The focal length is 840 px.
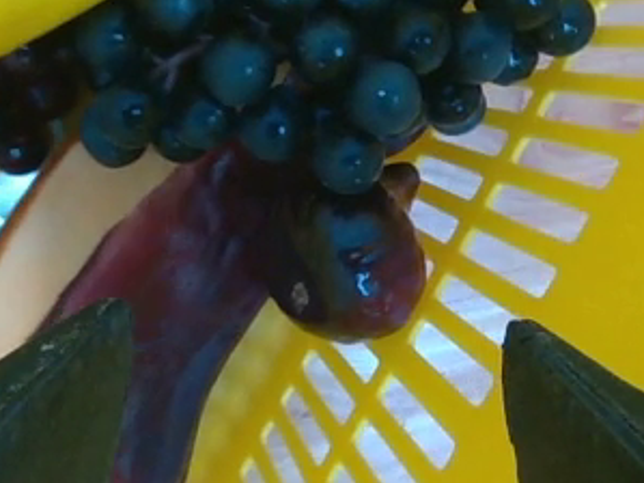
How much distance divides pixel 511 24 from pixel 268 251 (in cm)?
9.1

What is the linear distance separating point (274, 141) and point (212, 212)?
0.046 m

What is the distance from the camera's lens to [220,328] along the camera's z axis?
0.258 m

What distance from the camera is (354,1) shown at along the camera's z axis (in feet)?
0.669

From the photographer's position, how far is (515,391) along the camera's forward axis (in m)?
0.135

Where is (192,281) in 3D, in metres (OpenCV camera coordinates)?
(-0.039, 0.012, 0.256)

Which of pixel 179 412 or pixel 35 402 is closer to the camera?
pixel 35 402

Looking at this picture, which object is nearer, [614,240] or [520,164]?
[614,240]

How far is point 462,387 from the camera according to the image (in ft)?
0.685

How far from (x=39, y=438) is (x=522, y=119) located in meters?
0.175

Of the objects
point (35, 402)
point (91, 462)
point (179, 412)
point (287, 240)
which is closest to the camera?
point (35, 402)

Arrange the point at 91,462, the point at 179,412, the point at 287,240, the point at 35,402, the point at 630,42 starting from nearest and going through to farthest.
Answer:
1. the point at 35,402
2. the point at 91,462
3. the point at 630,42
4. the point at 287,240
5. the point at 179,412

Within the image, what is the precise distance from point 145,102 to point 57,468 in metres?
0.118

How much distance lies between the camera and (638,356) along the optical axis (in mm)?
168

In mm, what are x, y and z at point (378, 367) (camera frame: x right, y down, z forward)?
(16, 36, 243)

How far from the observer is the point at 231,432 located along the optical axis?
0.960 ft

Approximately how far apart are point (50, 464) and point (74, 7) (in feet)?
0.408

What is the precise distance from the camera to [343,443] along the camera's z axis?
0.241 meters

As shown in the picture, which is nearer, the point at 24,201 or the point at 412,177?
the point at 24,201

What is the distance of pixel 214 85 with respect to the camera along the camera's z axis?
204mm

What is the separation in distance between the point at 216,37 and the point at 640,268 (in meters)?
0.112

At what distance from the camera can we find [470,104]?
23.3 centimetres

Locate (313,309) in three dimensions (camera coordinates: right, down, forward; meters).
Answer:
(-0.002, 0.018, 0.231)
